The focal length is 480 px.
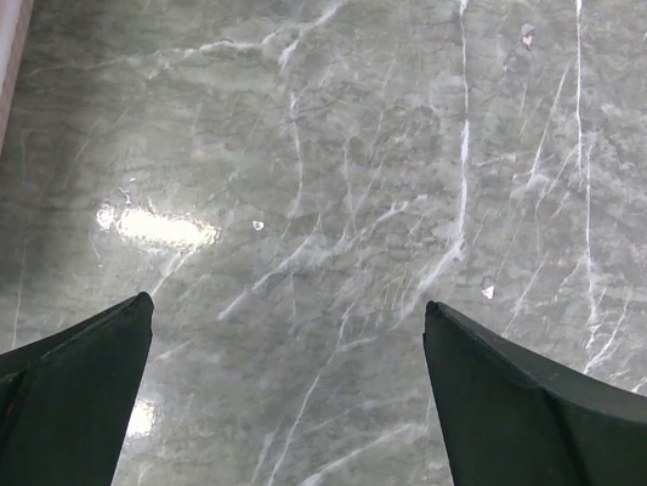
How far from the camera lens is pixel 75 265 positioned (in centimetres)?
28.9

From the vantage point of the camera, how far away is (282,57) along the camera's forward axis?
1.064 feet

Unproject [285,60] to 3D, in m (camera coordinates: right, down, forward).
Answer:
(-0.026, -0.125, 0.325)

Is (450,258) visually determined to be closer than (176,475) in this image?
No

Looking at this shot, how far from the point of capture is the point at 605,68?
0.39 meters

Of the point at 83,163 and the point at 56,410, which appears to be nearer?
the point at 56,410

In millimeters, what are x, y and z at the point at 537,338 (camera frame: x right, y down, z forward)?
(162, 72, 363)

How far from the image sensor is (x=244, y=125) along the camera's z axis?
317 millimetres

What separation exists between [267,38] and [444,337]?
263 millimetres

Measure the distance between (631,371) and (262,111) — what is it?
350 millimetres

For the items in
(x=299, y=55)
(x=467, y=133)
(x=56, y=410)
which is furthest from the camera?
(x=467, y=133)

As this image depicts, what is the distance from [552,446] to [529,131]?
339 millimetres

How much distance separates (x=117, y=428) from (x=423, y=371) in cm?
25.6

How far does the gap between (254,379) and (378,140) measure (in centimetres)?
18.5

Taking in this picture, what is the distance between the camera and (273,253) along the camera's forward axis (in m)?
0.32

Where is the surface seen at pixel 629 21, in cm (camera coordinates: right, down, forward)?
(24.6, -17.9, 39.3)

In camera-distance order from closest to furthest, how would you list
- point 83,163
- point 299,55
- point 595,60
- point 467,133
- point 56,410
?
point 56,410, point 83,163, point 299,55, point 467,133, point 595,60

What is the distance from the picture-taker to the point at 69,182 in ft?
0.95

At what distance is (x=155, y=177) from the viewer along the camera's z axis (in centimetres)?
30.2

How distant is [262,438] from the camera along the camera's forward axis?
31.2 centimetres

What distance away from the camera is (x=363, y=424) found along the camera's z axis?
0.33 metres

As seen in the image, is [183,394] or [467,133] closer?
[183,394]

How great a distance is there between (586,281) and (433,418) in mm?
162
